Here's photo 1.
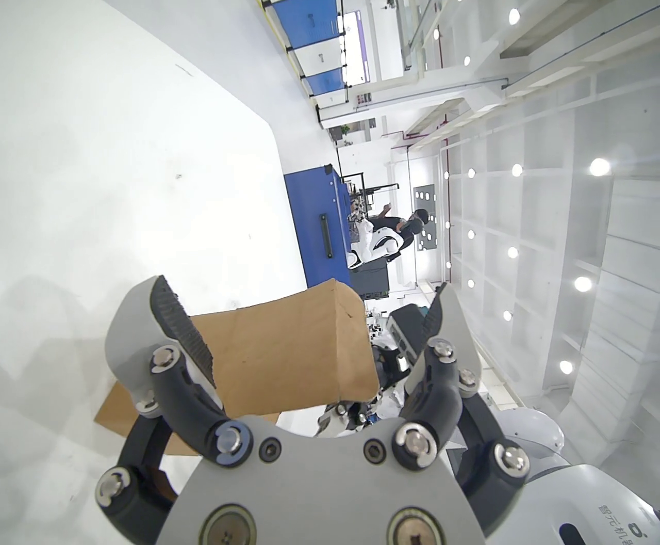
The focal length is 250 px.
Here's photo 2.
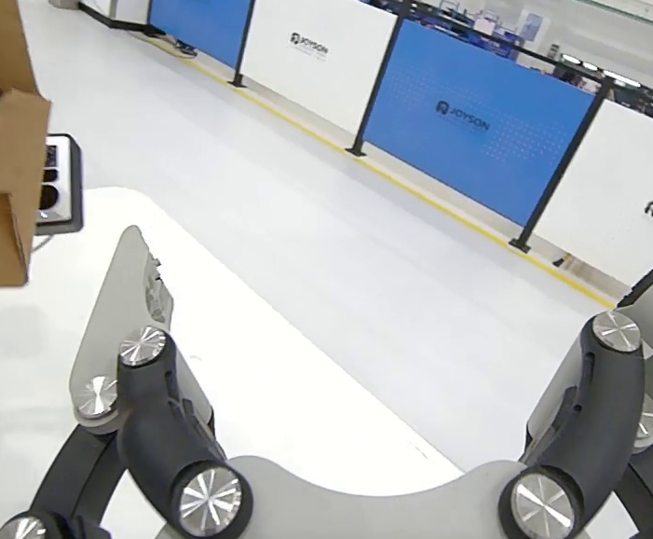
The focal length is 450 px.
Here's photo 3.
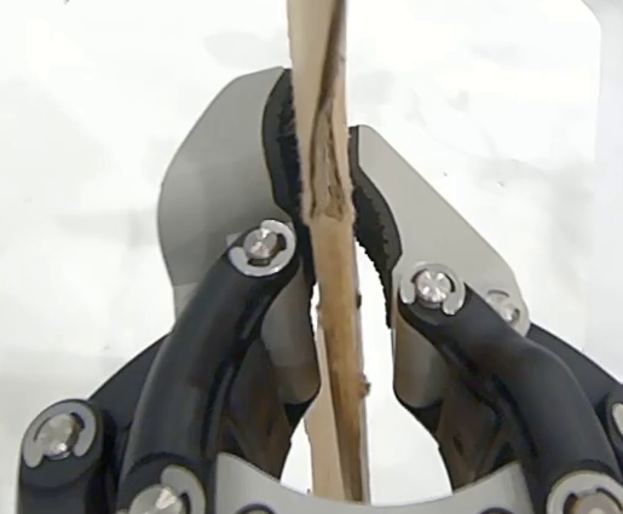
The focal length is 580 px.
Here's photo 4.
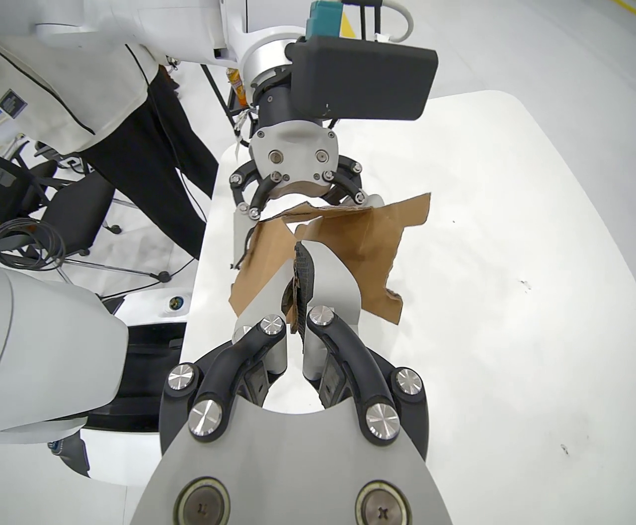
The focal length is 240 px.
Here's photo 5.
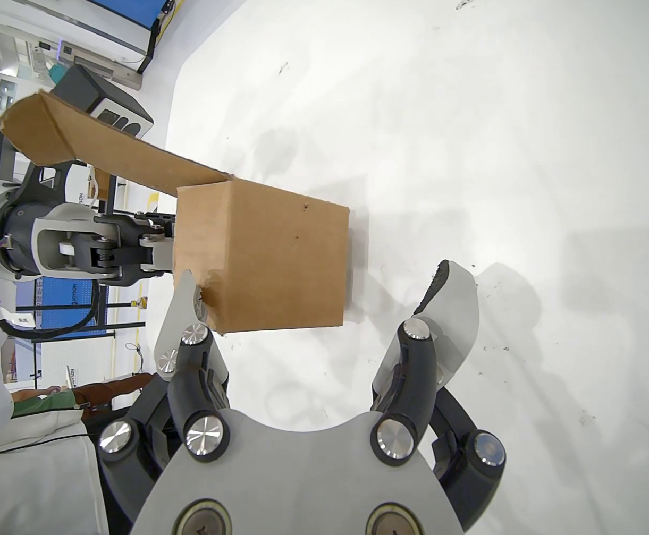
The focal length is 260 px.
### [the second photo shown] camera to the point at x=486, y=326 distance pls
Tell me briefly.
Around 1919 millimeters.

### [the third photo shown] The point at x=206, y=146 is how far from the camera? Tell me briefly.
112 millimeters from the camera.

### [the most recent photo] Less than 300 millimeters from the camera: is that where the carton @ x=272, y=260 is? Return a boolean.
True

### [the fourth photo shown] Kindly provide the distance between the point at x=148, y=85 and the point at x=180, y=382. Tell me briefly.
Roughly 702 millimeters.

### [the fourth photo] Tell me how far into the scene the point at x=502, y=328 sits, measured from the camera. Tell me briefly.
255 millimeters, roughly.

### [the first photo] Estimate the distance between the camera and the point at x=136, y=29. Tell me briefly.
Depth: 207 millimeters.

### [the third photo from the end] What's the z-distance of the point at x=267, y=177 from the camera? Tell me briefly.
The point at x=267, y=177 sits about 107 millimeters away.

